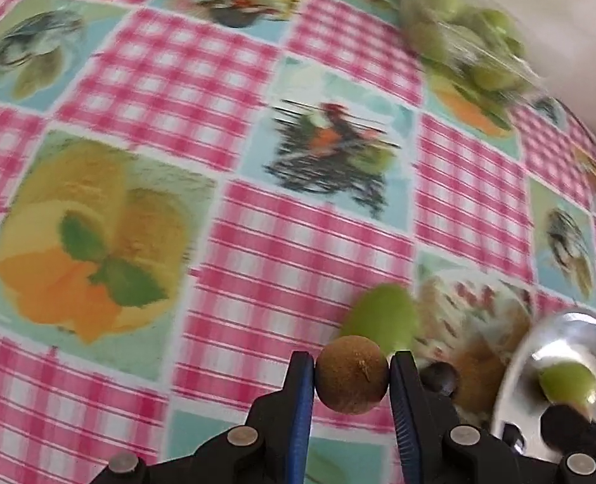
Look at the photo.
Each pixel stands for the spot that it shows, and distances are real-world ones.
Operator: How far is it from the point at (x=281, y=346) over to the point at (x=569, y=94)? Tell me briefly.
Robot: Close to 534 mm.
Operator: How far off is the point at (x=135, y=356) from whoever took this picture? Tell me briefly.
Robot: 170 mm or so.
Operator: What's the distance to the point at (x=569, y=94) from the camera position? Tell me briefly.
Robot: Approximately 432 mm.
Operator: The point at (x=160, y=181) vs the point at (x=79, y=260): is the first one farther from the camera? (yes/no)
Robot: Yes
